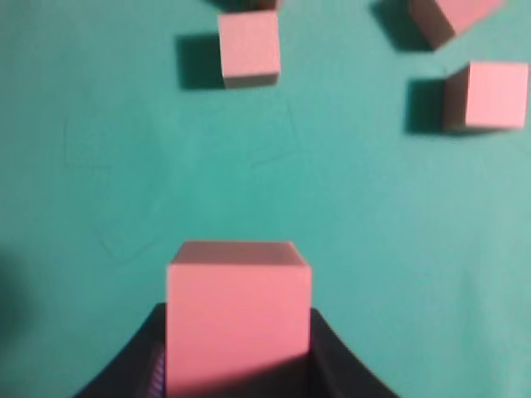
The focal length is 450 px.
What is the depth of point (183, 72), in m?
0.26
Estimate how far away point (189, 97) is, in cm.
26.1
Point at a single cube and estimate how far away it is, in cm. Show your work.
Location: (248, 49)
Edge pixels: (219, 51), (279, 46)
Span in pixels = √((279 - 219)² + (51 - 46)²) = 60 px
Actual span ≈ 3.0 cm
Depth = focal length × actual span / span in pixels = 450 × 3.0 / 60 = 22.5 cm
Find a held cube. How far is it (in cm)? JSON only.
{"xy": [237, 318], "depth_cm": 9.5}
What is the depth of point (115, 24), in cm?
26.1
